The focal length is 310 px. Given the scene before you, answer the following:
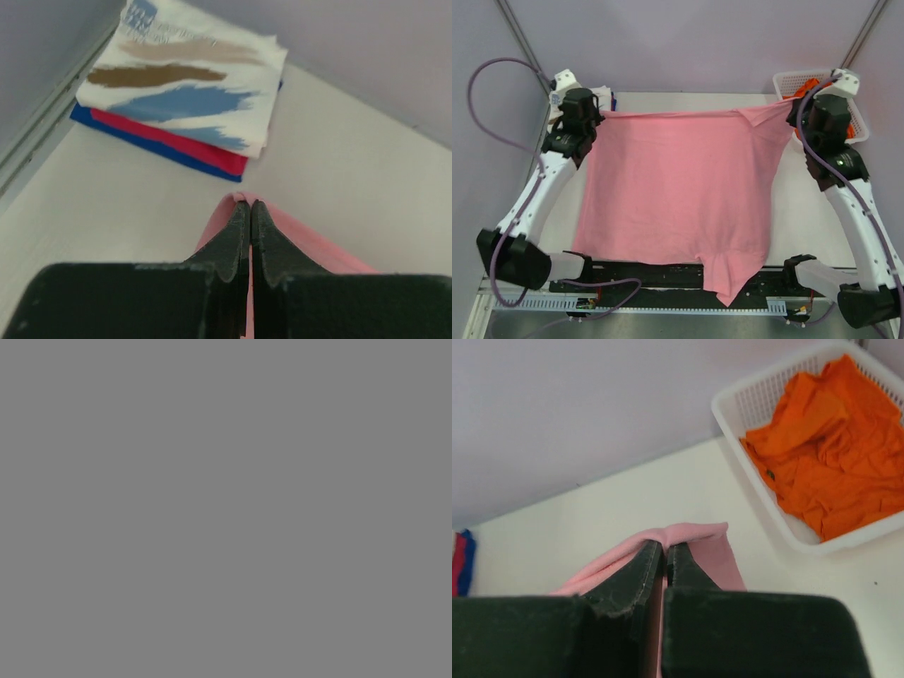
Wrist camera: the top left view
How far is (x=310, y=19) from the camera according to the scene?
1.510 feet

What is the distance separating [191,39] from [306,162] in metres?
0.25

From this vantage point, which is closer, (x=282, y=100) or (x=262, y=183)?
(x=262, y=183)

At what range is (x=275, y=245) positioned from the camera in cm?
8.9

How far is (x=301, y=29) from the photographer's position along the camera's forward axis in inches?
19.03

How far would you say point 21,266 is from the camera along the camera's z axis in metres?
0.38

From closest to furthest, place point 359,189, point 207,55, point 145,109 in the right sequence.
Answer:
point 145,109
point 207,55
point 359,189

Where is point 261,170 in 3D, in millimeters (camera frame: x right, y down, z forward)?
(54, 2, 459)

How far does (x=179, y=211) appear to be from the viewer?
42.4cm

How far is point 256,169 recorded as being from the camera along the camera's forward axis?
45.8 centimetres

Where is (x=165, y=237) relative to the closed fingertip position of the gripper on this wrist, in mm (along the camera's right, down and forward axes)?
(-92, 70, 262)

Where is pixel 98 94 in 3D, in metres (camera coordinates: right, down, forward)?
(-0.151, -0.090, 0.378)

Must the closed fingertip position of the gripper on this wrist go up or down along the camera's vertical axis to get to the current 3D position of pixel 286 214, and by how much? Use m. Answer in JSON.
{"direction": "down", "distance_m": 0.045}

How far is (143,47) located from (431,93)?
0.45 m

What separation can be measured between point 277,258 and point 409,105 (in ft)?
1.78

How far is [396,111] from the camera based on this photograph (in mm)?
526

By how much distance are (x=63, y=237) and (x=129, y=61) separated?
9.27 inches

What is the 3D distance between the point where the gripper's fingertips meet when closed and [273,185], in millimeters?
310

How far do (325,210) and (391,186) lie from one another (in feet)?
0.42

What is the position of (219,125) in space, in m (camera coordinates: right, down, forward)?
(-0.006, -0.053, 0.375)

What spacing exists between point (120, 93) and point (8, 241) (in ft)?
0.73

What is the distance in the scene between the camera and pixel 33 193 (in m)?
0.41

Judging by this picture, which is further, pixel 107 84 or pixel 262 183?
pixel 262 183

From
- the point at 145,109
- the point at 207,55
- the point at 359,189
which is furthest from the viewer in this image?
the point at 359,189

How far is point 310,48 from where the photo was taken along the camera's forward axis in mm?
505

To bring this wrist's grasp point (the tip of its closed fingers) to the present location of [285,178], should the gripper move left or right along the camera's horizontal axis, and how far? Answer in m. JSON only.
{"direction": "right", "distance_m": 0.078}

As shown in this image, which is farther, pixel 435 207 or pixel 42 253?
pixel 435 207
